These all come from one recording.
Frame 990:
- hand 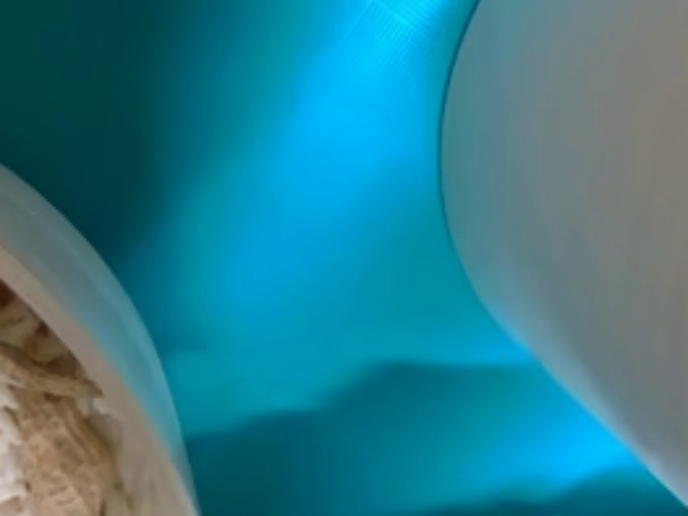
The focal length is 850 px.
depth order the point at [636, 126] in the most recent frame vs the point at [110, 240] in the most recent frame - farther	the point at [110, 240] in the most recent frame
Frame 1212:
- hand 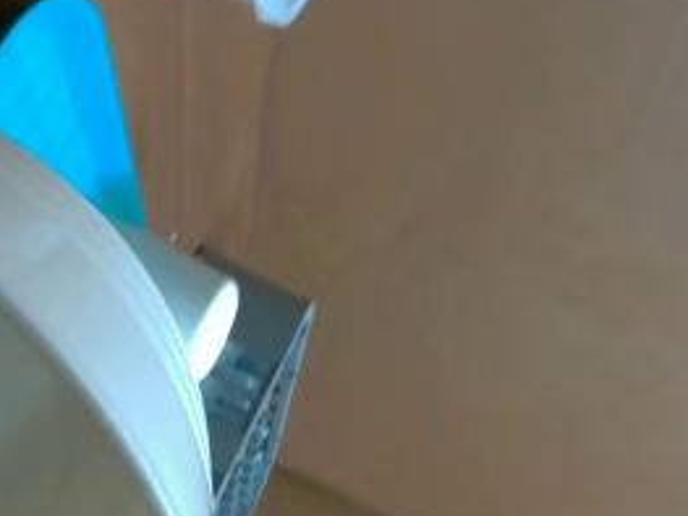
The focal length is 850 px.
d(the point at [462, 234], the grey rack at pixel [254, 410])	24.9 centimetres
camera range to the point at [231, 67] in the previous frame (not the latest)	10.2 centimetres
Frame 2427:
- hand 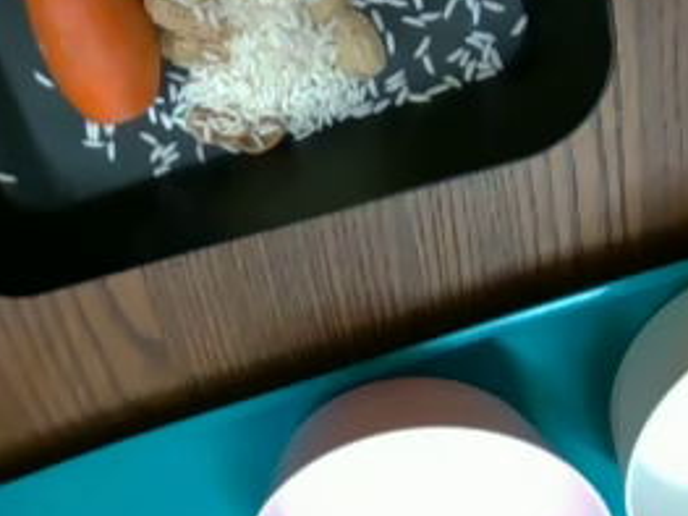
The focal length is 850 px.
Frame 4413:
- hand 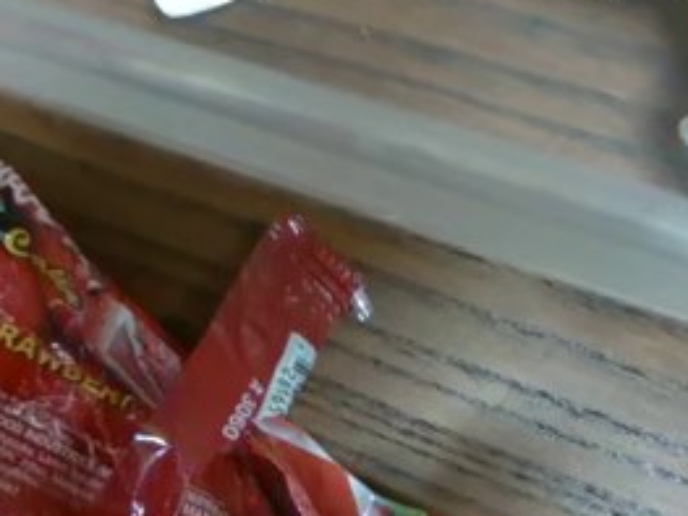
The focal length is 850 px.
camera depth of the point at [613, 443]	13.7 centimetres
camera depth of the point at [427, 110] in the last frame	14.1 centimetres
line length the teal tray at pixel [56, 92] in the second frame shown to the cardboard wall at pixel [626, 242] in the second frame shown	49.7 centimetres
